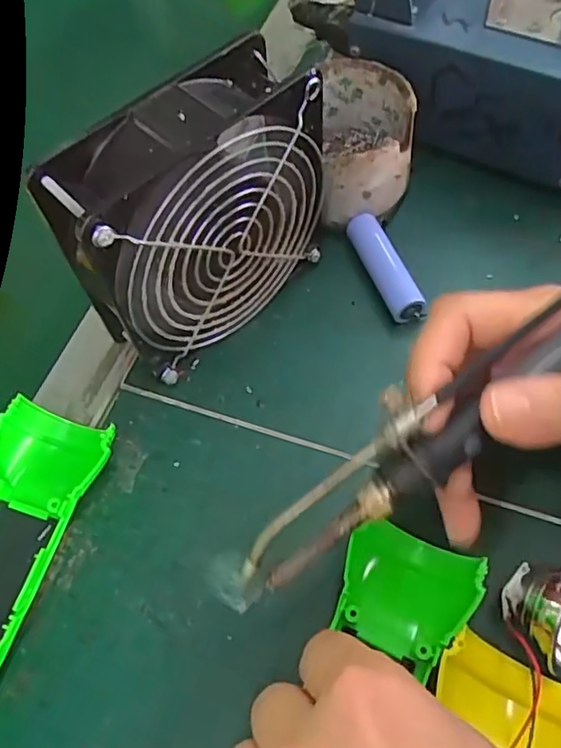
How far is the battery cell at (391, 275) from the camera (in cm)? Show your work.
Opposite edges: (356, 216), (414, 320)
Physical span ≈ 6.4 cm
Span in pixels = √((414 − 356)² + (320 − 216)²) = 119 px
Focal length ≈ 600 px
Depth = focal length × physical span ÷ span in pixels = 600 × 6.4 ÷ 119 = 32.3 cm
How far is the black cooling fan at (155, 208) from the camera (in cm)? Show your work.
Opposite edges: (61, 253), (322, 75)
Physical span ≈ 14.5 cm
Span in pixels = √((322 − 61)² + (253 − 75)²) = 316 px
Depth = focal length × physical span ÷ span in pixels = 600 × 14.5 ÷ 316 = 27.5 cm
